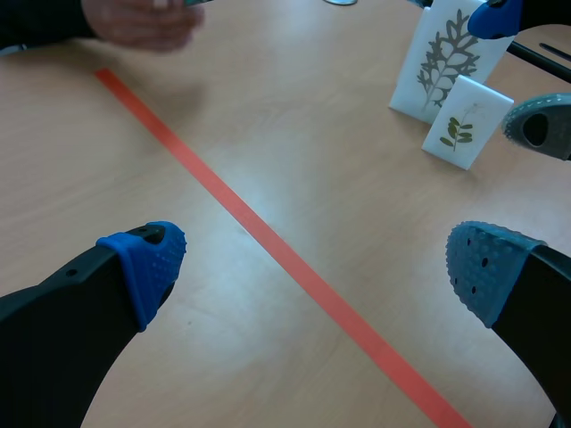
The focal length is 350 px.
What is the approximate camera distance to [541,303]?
0.079 meters

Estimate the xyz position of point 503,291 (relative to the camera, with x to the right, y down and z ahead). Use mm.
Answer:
(55, 18, 88)

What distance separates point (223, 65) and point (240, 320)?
1.149 ft

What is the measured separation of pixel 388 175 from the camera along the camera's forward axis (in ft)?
1.277

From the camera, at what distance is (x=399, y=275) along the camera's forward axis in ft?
1.043

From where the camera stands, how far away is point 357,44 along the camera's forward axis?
0.543m

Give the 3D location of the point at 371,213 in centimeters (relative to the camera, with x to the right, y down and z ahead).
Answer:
(8.4, -0.8, 35.5)

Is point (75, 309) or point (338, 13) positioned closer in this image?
point (75, 309)

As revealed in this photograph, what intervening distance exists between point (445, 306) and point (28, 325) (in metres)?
0.310

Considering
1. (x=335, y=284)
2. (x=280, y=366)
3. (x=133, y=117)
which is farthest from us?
(x=133, y=117)

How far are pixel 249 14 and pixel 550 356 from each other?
61.1cm

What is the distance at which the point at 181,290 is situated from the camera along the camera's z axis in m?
0.288

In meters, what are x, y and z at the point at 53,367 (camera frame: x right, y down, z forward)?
(-0.045, 0.028, 0.067)

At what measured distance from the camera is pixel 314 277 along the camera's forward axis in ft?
1.008

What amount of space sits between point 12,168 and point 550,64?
779 millimetres

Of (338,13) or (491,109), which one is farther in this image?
(338,13)

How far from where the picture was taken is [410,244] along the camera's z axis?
13.34 inches

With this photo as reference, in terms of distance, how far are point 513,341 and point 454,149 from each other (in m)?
0.361

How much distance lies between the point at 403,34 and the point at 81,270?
645 millimetres

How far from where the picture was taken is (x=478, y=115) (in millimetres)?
370

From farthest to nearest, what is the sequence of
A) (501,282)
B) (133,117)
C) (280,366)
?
(133,117), (280,366), (501,282)

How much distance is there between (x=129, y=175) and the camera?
0.350 meters
